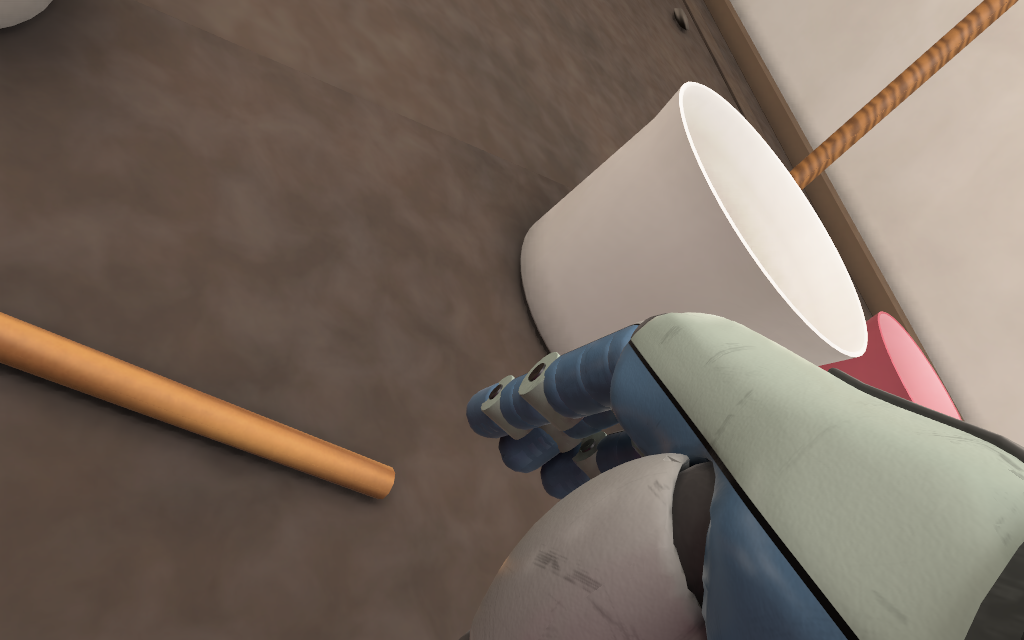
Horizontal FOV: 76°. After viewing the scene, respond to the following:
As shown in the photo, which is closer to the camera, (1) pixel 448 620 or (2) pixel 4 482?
(2) pixel 4 482

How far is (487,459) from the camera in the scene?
522mm

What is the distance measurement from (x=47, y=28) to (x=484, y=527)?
44.7cm

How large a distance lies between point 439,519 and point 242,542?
0.140 metres

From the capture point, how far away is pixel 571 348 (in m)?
0.625

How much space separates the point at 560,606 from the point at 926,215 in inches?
82.59

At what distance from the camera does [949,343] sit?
1736 millimetres

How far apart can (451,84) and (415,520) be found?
532mm

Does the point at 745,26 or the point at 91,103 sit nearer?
the point at 91,103

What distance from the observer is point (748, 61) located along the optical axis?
214.9cm

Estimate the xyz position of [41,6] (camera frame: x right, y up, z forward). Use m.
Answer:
(-0.297, 0.198, 0.417)

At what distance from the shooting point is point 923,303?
1.790 meters

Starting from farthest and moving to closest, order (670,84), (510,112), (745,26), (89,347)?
1. (745,26)
2. (670,84)
3. (510,112)
4. (89,347)

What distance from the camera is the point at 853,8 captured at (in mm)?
2025

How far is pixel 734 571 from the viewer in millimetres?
63

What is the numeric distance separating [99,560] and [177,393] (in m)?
0.086

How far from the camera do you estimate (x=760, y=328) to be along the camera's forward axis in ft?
1.761

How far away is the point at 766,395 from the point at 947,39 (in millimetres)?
1439

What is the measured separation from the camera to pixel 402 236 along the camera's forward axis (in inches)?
22.72

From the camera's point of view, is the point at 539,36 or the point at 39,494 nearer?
the point at 39,494

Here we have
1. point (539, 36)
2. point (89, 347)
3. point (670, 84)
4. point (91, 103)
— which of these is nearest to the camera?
point (89, 347)

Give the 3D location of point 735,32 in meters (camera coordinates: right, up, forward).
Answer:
(0.743, 0.956, 2.196)

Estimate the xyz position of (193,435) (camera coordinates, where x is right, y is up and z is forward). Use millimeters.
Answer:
(-179, -65, 371)
